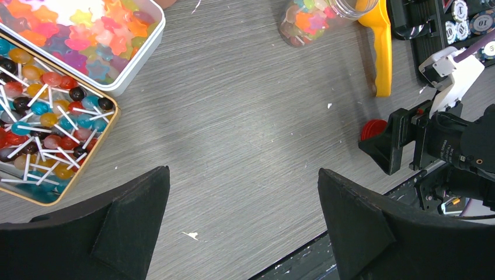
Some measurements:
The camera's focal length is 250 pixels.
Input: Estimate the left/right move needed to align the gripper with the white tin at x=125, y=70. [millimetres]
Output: left by 113 millimetres
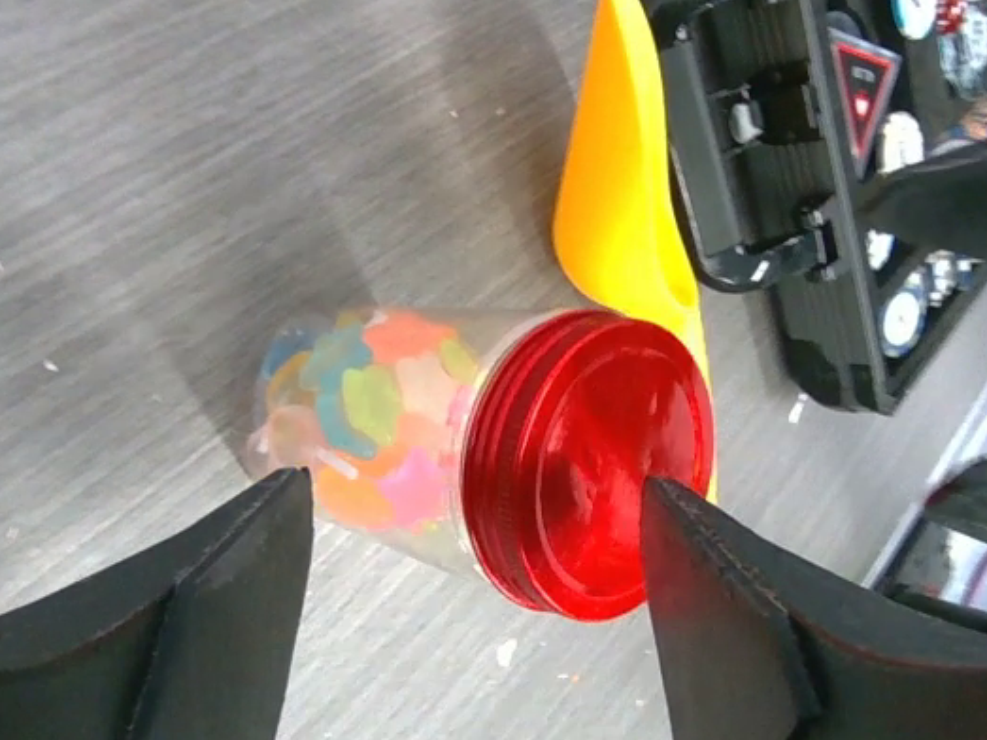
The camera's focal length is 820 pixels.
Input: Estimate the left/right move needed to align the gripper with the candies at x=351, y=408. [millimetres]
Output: left by 29 millimetres
